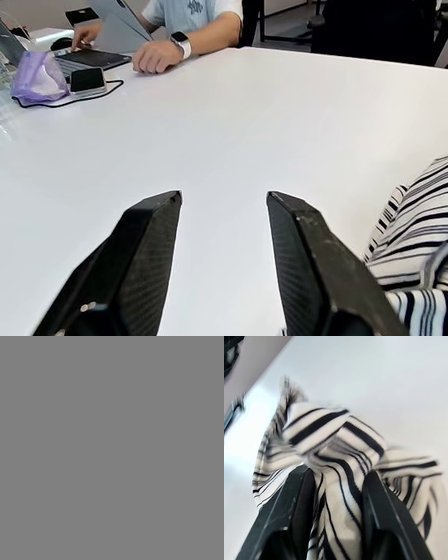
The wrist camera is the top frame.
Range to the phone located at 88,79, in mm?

About 627 millimeters.

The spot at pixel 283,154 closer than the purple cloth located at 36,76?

yes

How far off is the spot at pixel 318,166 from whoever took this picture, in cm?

It's about 30.2 centimeters away.

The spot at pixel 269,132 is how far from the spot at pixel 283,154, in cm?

About 6.2 centimeters, straight-line.

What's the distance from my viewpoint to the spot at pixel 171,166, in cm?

I'd estimate 33.5 centimeters.

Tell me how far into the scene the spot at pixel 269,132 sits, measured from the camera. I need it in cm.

I'd say 38.0 centimeters.

